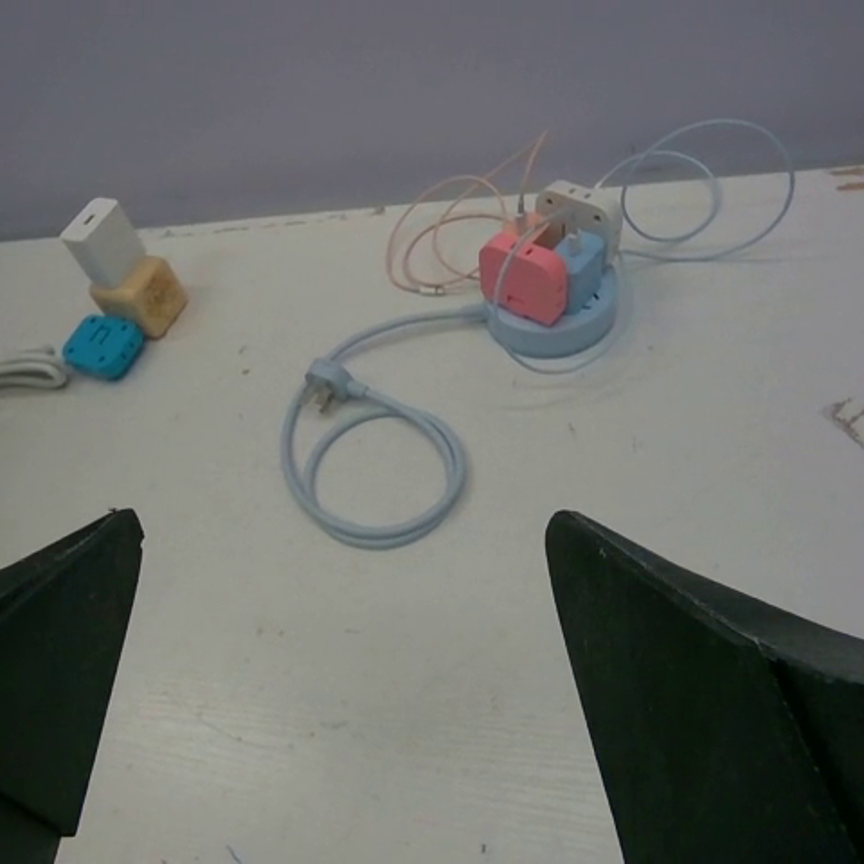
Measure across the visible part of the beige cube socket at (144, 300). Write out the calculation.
Real size: about 6.3 cm
Endpoints: (117, 316), (178, 282)
Size in pixels = sqrt((178 - 117)^2 + (316 - 282)^2) = 70 px
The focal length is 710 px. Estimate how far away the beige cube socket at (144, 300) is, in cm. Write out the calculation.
Distance from the camera = focal length * real size / size in pixels = 710 * 6.3 / 70 = 63.9 cm
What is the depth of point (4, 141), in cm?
75.2
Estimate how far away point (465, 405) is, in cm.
53.0
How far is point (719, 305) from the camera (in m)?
0.529
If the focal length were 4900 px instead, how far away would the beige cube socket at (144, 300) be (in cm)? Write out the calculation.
Distance from the camera = focal length * real size / size in pixels = 4900 * 6.3 / 70 = 441.0 cm
